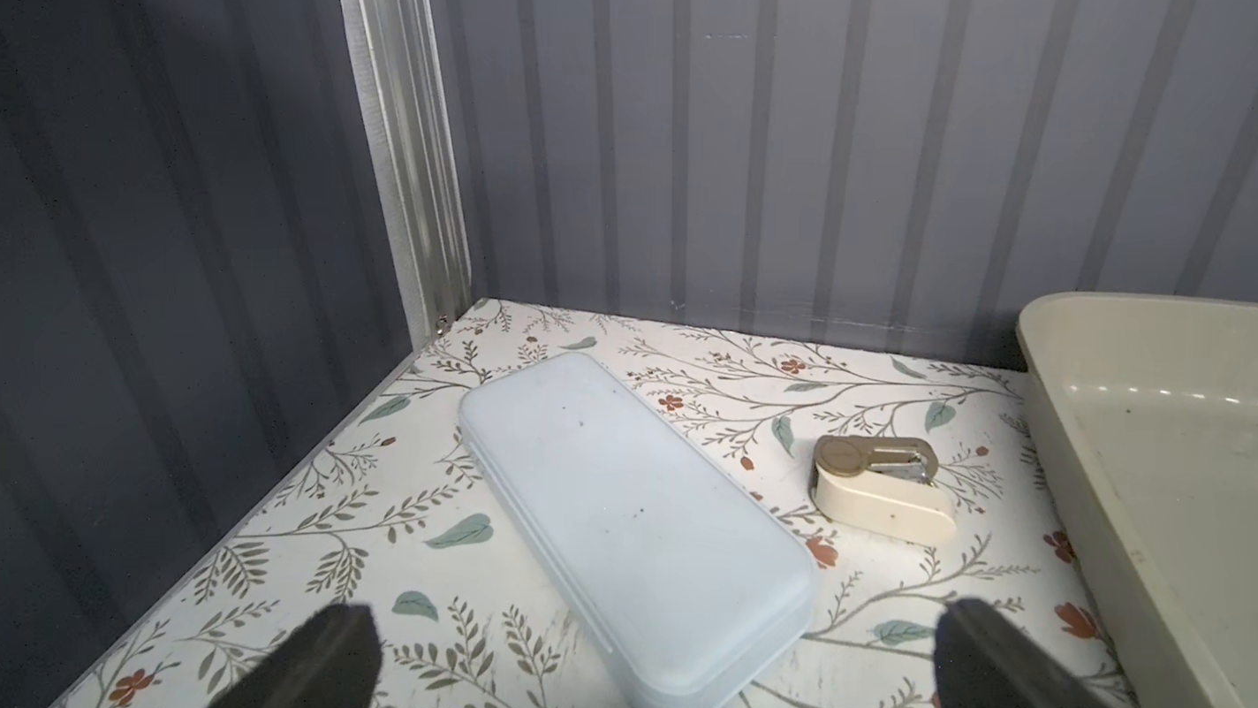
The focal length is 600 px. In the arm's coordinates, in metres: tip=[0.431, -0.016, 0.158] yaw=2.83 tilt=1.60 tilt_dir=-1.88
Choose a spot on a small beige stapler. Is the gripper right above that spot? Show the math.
Small beige stapler: pixel (881, 490)
Going straight down, the gripper lands: below the image
Offset right in the image ≈ 0.108 m
Offset up in the image ≈ 0.158 m
Image right, in the arm's axes = (cos(yaw), sin(yaw)) = (cos(2.83), sin(2.83)) = (-0.952, 0.307)
Image up, in the arm's axes = (-sin(yaw), cos(yaw)) = (-0.307, -0.952)
Move = offset right · image right + offset up · image up = 0.108 · (-0.952, 0.307) + 0.158 · (-0.307, -0.952) = (-0.151, -0.117) m
New position = tip + move = (0.431, -0.016) + (-0.151, -0.117) = (0.280, -0.133) m
Distance to move = √((-0.151)² + (-0.117)²) = 0.191 m
Lined up (within 0.02 m)? 0.191 ≥ 0.02, so no
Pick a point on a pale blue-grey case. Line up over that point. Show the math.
Pale blue-grey case: pixel (626, 527)
Going straight down, the gripper lands: below the image
Offset right in the image ≈ -0.013 m
Offset up in the image ≈ 0.130 m
Image right, in the arm's axes = (cos(yaw), sin(yaw)) = (cos(2.83), sin(2.83)) = (-0.952, 0.307)
Image up, in the arm's axes = (-sin(yaw), cos(yaw)) = (-0.307, -0.952)
Move = offset right · image right + offset up · image up = -0.013 · (-0.952, 0.307) + 0.130 · (-0.307, -0.952) = (-0.028, -0.128) m
New position = tip + move = (0.431, -0.016) + (-0.028, -0.128) = (0.403, -0.144) m
Distance to move = √((-0.028)² + (-0.128)²) = 0.131 m
Lined up before moving (within 0.02 m)? 0.131 ≥ 0.02, so no
